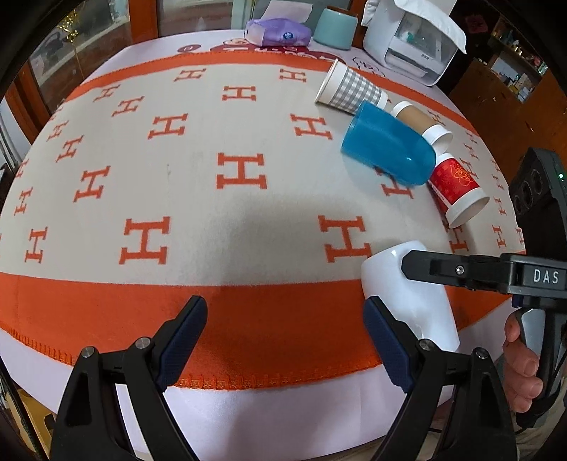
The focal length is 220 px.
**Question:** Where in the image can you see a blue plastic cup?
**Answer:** (388, 147)

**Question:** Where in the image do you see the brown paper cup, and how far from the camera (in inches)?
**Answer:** (421, 122), 8.4 inches

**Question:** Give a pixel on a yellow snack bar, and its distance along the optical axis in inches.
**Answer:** not found

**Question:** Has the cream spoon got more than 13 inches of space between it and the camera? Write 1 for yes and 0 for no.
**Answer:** cream spoon not found

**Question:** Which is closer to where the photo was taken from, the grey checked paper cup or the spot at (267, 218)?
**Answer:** spot at (267, 218)

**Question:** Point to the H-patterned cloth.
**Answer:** (212, 220)

